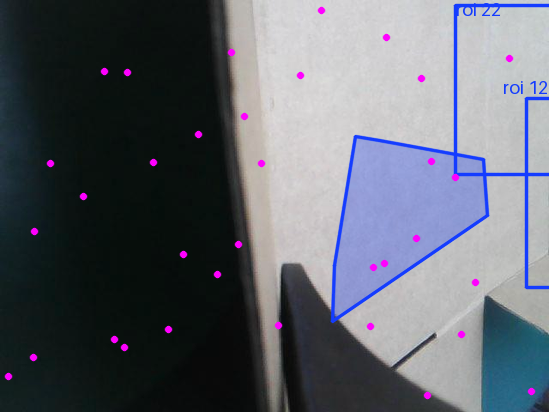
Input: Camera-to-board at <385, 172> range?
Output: Approximately 0.212 meters.
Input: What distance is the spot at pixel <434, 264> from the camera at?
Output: Approximately 0.248 meters.
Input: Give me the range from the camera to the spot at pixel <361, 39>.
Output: Approximately 0.190 meters.
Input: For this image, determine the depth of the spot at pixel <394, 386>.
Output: Approximately 0.063 meters.
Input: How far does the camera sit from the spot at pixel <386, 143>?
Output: Approximately 0.210 meters.
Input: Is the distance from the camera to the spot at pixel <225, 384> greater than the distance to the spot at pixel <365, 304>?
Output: Nope.
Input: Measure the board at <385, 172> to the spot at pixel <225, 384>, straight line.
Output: Approximately 0.164 meters.
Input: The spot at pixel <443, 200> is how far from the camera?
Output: Approximately 0.247 meters.
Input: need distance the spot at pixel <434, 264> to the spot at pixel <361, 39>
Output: Approximately 0.137 meters.
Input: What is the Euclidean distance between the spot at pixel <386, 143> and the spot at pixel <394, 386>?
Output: Approximately 0.160 meters.
